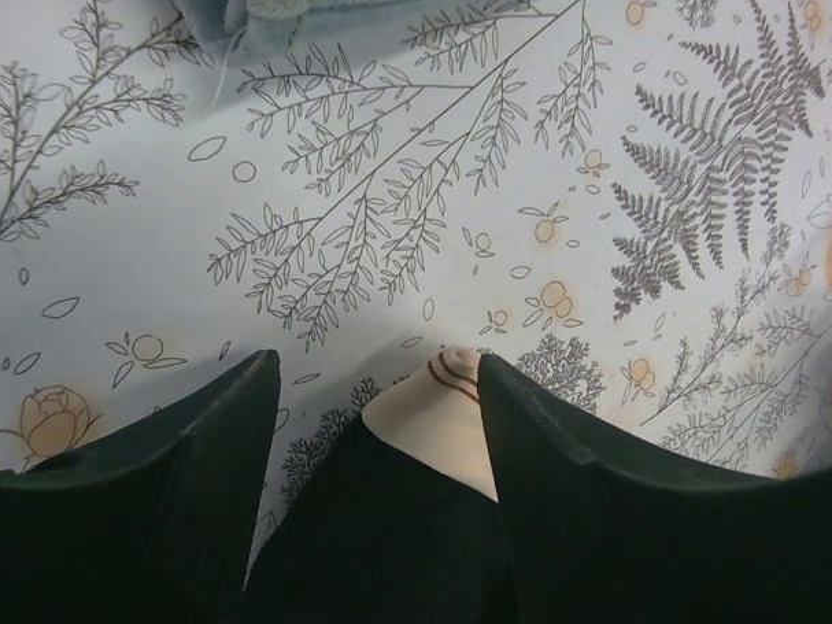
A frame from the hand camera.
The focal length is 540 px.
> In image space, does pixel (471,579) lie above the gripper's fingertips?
no
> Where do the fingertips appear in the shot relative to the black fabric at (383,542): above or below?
above
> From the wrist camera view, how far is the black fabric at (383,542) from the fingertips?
5.9 cm
